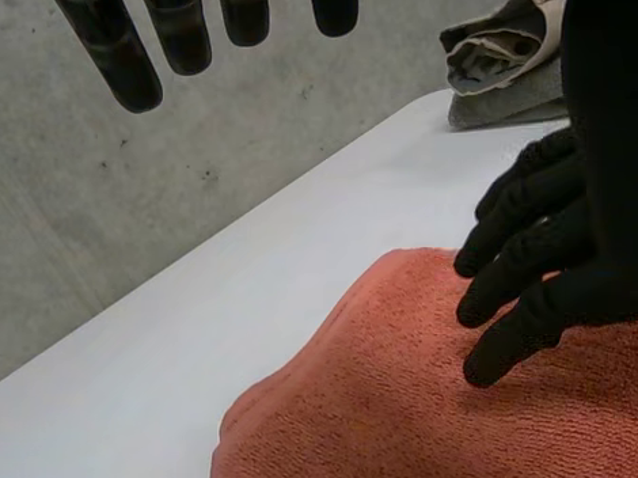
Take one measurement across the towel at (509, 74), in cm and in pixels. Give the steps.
Real span ~ 12.6 cm
Endpoints: (501, 8), (515, 122)
Apparent span = sqrt((515 - 501)**2 + (122 - 8)**2) = 115 px
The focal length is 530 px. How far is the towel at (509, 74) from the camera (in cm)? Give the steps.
Distance from the camera = focal length * real span / apparent span = 530 * 12.6 / 115 = 58.1 cm
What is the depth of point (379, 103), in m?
0.920
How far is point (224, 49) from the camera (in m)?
0.741
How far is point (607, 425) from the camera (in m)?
0.195
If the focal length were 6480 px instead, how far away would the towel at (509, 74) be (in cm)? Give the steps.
Distance from the camera = focal length * real span / apparent span = 6480 * 12.6 / 115 = 710.0 cm
